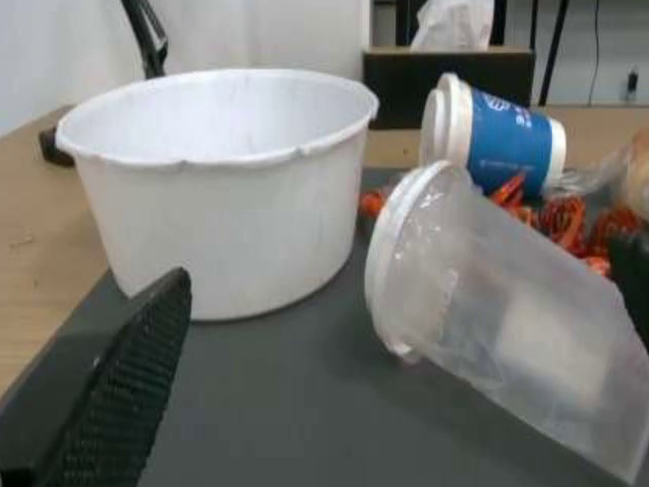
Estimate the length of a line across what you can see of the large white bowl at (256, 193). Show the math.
Actual size ≈ 17.4 cm
Endpoints: (87, 199), (358, 190)
Size in pixels = √((358 - 87)² + (199 - 190)²) = 271 px
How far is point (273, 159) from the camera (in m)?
0.287
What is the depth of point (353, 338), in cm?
31.8
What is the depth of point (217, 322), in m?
0.332
